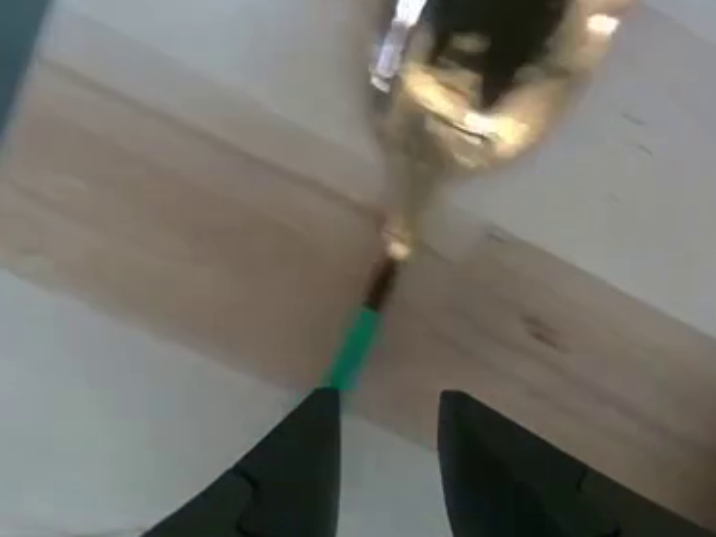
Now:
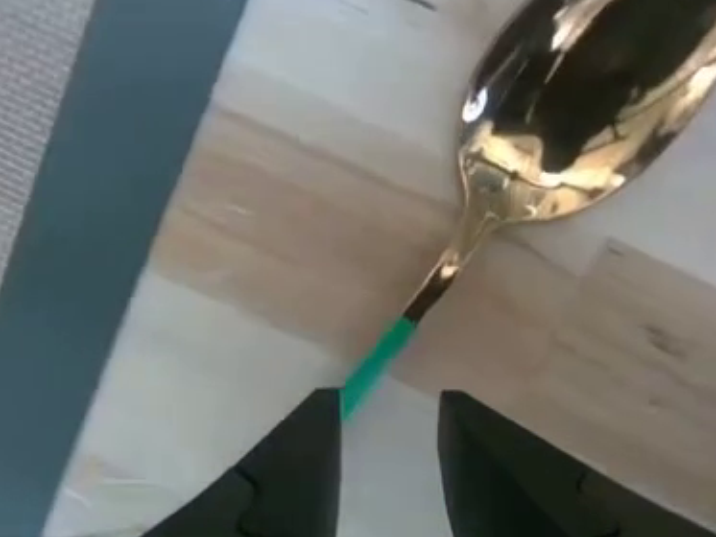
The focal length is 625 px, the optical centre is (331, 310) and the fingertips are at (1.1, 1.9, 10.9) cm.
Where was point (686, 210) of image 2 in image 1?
[566, 195]
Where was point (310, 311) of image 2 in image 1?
[177, 308]
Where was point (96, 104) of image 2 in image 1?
out of view
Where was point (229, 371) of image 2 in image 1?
[74, 373]
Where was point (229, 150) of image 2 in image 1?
[60, 111]
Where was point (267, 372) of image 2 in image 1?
[131, 375]
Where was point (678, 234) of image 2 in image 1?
[558, 221]
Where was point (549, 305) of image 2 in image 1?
[430, 295]
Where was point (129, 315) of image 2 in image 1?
out of view
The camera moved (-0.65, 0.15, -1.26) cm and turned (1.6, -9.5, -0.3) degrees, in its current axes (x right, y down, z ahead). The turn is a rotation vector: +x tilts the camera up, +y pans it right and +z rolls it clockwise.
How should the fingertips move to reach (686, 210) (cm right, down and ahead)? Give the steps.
Match in image 1: (566, 195)
Lens distortion: small
Corrected for the turn = (566, 195) rotated by (-1.6, 9.5, 0.3) degrees = (692, 206)
Parallax in x = 692 - 686 = 6 px, too small to triangulate
Estimated depth ≈ 11.3 cm
Right of the camera = (x - centre x) × depth / focal length = (686 - 331) × 11.3 / 625 = 6.4 cm
Down from the camera = (y - centre y) × depth / focal length = (210 - 310) × 11.3 / 625 = -1.8 cm
From the fingertips = (right, down, depth) - fingertips = (6.4, -1.8, 11.3) - (1.1, 1.9, 10.9) = (5.3, -3.7, 0.4) cm
Between the fingers? no
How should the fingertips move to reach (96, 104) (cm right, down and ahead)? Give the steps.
Match in image 1: out of view, so can't triangulate
Estimated depth ≈ 11.8 cm
Right of the camera = (x - centre x) × depth / focal length = (96 - 331) × 11.8 / 625 = -4.4 cm
Down from the camera = (y - centre y) × depth / focal length = (104 - 310) × 11.8 / 625 = -3.9 cm
From the fingertips = (right, down, depth) - fingertips = (-4.4, -3.9, 11.8) - (1.1, 1.9, 10.9) = (-5.5, -5.8, 0.9) cm
Between the fingers? no
